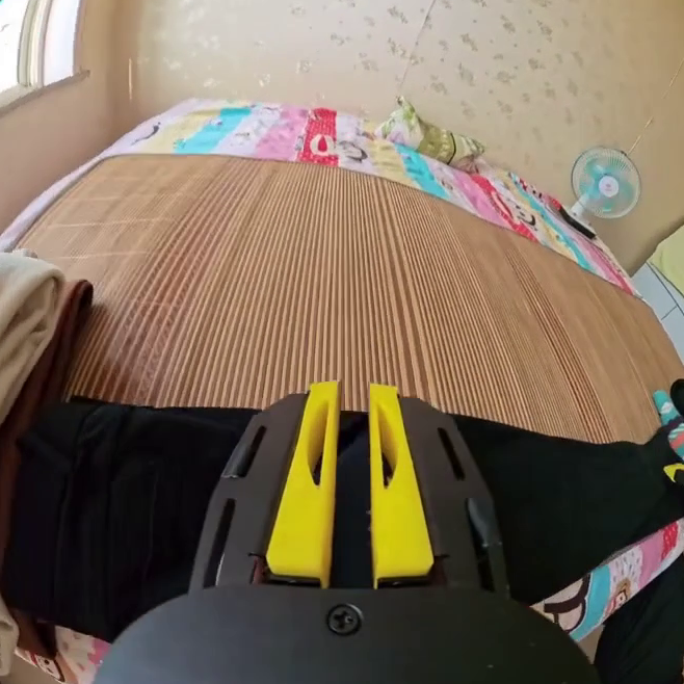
- Depth order question: does pixel (412, 371) come after pixel (372, 152) going away from the camera?
= No.
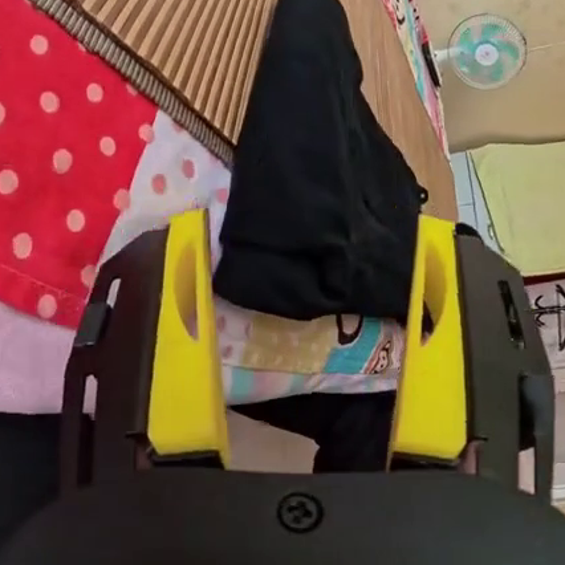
- Depth order question: does pixel (381, 7) come after pixel (468, 21) going away from the camera?
= No.
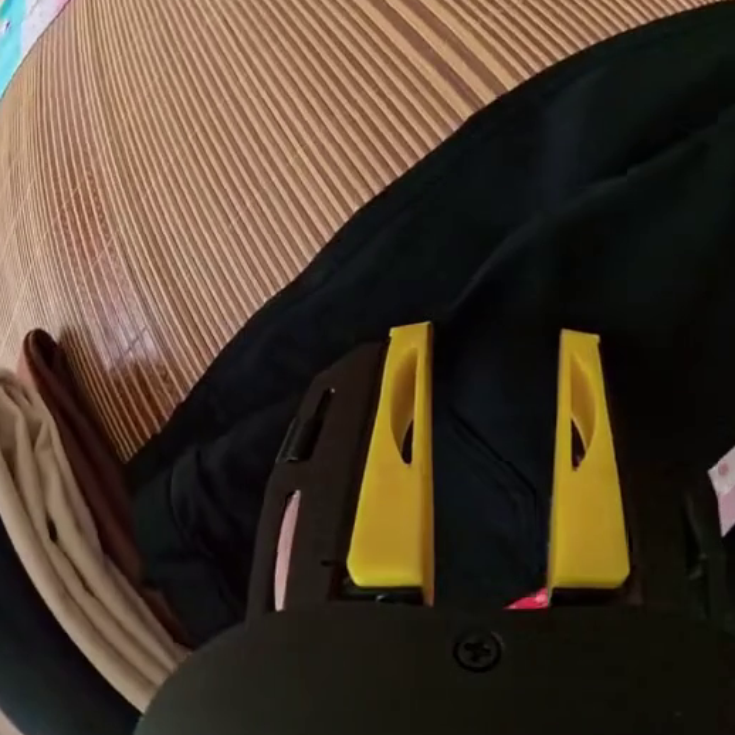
- Depth order question: does pixel (190, 60) come after pixel (405, 68) going away from the camera?
= Yes.
